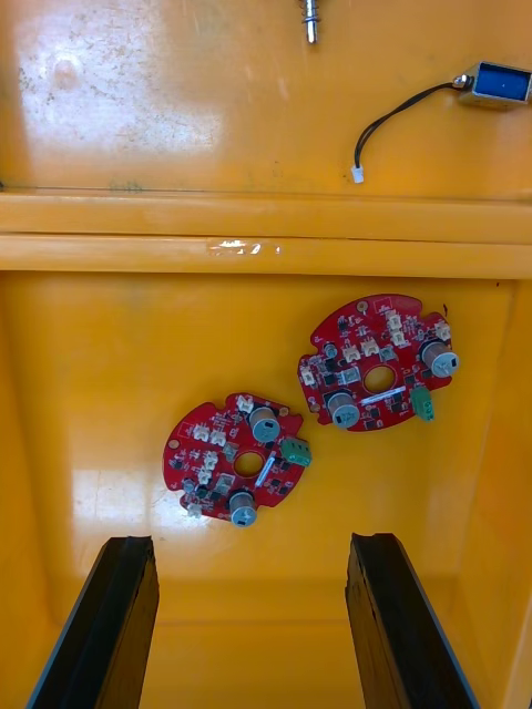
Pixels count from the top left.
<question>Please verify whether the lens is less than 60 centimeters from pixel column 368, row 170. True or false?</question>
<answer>true</answer>
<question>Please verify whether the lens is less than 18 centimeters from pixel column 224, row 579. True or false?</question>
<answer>false</answer>
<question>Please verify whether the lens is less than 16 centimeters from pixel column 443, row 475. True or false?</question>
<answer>false</answer>
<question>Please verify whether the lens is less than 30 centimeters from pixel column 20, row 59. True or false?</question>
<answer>true</answer>
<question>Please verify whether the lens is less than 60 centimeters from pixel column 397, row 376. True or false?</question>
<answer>true</answer>
